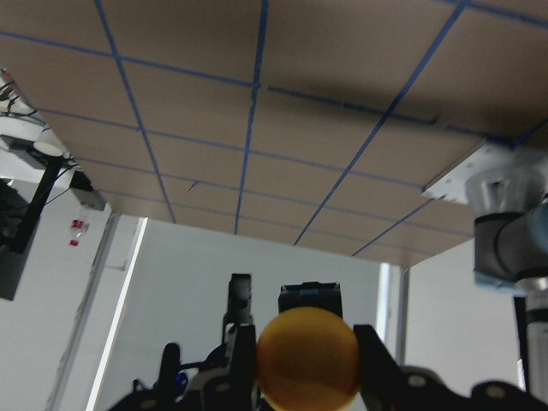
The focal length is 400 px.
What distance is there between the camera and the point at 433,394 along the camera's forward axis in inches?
4.26

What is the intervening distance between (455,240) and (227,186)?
29.20 inches

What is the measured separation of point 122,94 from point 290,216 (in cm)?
66.2

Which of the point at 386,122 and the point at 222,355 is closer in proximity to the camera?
the point at 222,355

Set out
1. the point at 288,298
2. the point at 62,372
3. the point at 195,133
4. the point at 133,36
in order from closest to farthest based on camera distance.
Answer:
the point at 288,298 < the point at 133,36 < the point at 195,133 < the point at 62,372

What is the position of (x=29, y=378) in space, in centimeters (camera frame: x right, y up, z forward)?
(-134.9, -95.3, 212.5)

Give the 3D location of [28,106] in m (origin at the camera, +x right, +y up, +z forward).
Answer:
(-0.568, 0.219, 0.895)

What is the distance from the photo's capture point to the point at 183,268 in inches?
94.08

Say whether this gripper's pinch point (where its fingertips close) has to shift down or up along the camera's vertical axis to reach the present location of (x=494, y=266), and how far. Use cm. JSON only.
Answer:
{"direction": "down", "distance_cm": 5.9}

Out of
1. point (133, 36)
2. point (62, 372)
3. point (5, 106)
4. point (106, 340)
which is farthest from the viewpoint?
point (106, 340)

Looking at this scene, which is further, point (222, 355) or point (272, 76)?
point (272, 76)

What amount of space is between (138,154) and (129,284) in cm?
154.7

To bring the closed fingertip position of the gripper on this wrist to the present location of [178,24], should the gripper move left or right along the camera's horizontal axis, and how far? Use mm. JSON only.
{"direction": "left", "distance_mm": 157}

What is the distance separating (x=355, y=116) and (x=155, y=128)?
440 millimetres

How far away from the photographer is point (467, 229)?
1.162 metres

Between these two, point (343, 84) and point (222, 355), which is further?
point (343, 84)

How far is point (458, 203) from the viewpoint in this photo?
3.290 feet

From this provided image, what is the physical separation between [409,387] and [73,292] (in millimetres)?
2549

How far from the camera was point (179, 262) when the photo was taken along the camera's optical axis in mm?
2398

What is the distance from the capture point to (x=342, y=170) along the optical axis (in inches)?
36.79

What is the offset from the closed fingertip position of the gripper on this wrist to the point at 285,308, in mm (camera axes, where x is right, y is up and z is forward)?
(-8, 11, 22)

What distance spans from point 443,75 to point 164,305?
2103mm

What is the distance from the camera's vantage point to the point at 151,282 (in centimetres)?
234.5

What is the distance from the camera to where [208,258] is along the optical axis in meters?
2.426

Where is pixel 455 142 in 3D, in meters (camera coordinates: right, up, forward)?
(0.336, 0.115, 0.752)

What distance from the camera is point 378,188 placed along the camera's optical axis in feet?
3.238

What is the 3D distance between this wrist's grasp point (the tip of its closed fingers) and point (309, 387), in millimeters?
25
